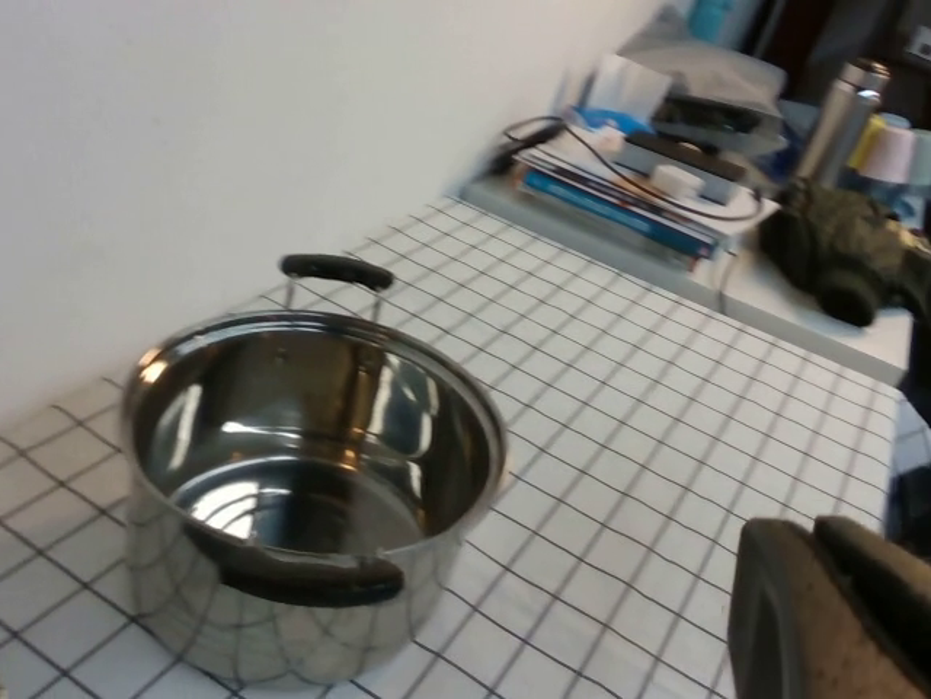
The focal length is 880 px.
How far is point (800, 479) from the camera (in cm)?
82.6
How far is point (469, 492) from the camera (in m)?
0.549
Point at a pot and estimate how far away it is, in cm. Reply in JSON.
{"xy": [314, 455], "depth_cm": 63.8}
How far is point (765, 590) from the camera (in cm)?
9.6
